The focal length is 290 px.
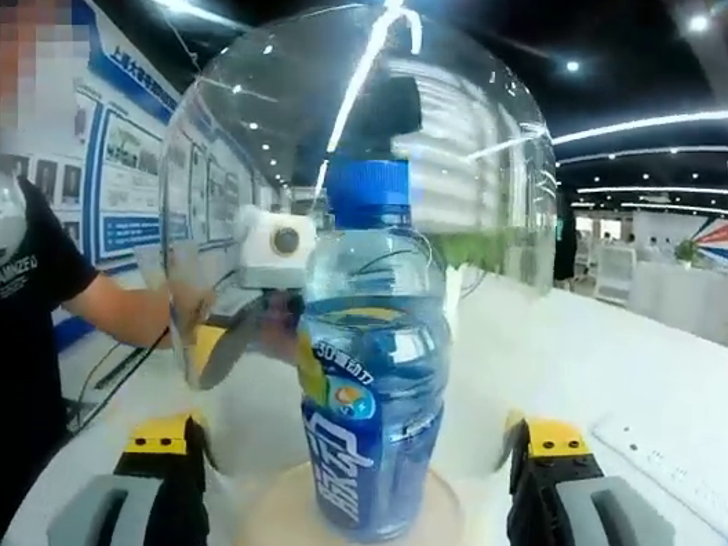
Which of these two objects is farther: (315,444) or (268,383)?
(268,383)

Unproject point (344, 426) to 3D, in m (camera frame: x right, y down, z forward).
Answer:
(-0.008, 0.060, 0.102)

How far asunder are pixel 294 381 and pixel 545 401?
326 millimetres

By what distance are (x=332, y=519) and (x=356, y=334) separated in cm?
12.4

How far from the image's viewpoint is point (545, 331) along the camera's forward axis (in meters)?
0.527

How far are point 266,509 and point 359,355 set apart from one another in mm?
154

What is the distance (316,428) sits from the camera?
0.111m

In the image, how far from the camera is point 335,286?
10.7 centimetres

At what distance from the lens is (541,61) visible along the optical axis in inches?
75.48

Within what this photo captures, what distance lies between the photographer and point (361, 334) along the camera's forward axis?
0.099 m

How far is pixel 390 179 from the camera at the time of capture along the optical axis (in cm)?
10.5

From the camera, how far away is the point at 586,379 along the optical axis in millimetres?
315

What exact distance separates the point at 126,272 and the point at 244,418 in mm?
2221

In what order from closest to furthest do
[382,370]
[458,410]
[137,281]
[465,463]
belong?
[382,370], [465,463], [458,410], [137,281]

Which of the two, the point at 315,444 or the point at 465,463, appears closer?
the point at 315,444

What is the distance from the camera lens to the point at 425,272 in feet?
0.360

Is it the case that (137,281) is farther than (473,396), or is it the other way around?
(137,281)

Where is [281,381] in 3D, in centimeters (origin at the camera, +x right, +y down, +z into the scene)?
(-10.8, 14.2, 35.5)

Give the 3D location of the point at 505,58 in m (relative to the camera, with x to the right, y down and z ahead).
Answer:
(1.438, -2.173, 2.089)

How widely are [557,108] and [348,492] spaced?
4048 millimetres

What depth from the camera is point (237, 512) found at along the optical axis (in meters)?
0.144

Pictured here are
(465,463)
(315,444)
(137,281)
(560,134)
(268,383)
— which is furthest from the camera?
(560,134)

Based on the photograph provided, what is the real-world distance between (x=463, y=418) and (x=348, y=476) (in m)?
0.214
